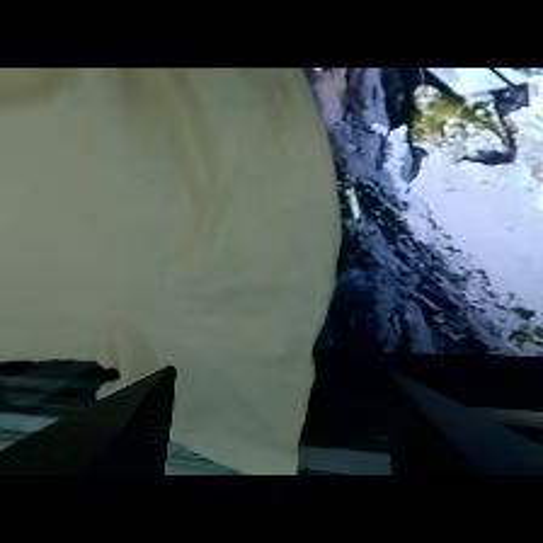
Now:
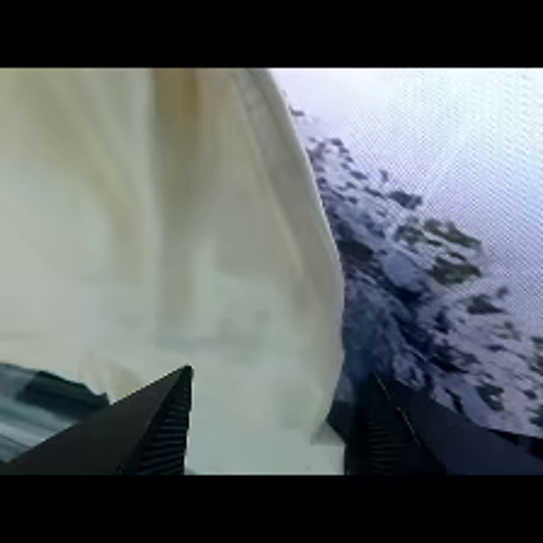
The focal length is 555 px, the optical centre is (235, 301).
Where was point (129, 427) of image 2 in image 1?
on the gripper
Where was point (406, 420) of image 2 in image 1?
on the gripper
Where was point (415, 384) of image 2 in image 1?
on the gripper
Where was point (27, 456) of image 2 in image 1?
on the gripper
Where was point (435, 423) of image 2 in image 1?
on the gripper
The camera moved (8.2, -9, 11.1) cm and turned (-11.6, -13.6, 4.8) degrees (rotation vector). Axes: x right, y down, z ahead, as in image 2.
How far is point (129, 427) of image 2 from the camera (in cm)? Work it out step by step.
Match in image 1: it moves with the camera, so can't triangulate
Estimated depth: about 12.2 cm
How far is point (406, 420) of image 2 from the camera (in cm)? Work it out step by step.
Match in image 1: it moves with the camera, so can't triangulate
Estimated depth: about 13.2 cm
